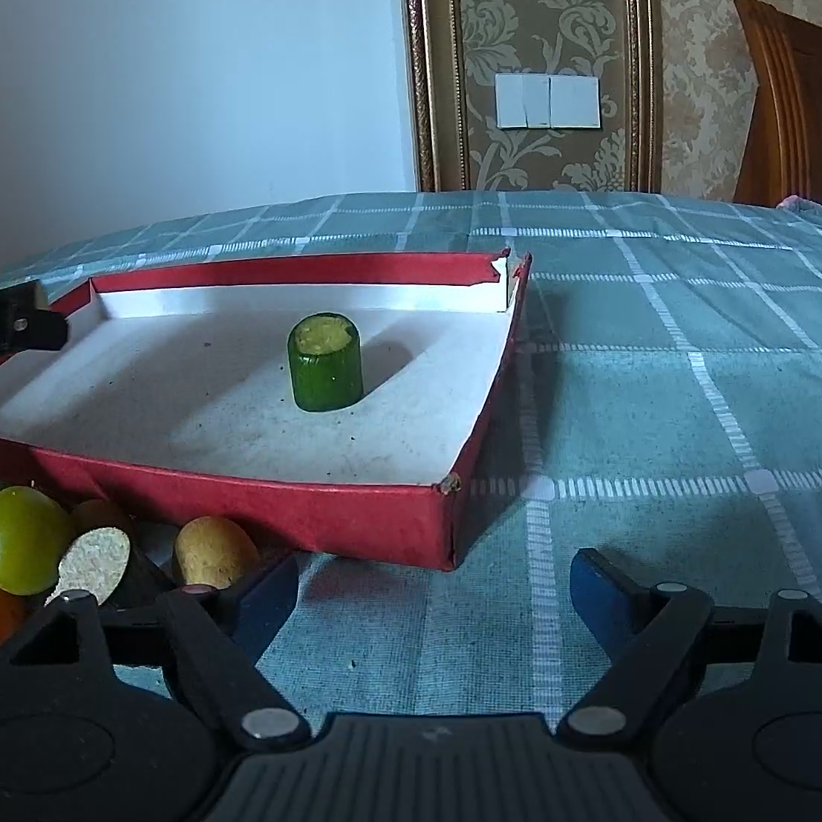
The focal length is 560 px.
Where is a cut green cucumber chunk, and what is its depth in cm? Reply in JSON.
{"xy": [322, 345], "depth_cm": 23.5}
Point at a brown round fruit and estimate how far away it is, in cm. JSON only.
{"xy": [215, 553], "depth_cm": 15.2}
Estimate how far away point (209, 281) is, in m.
0.344
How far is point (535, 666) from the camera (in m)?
0.143
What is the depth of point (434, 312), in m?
0.320
